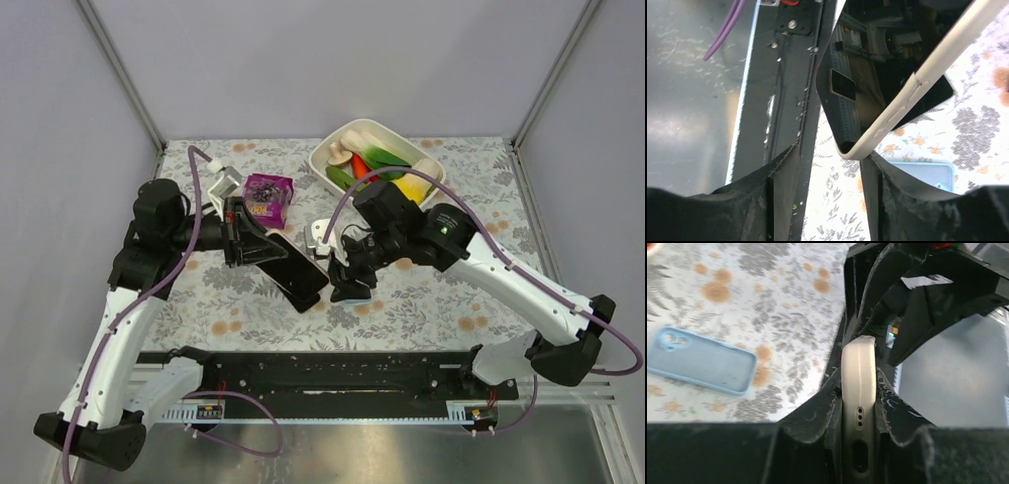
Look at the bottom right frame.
the light blue phone case near (x=697, y=369) breadth = 8 centimetres.
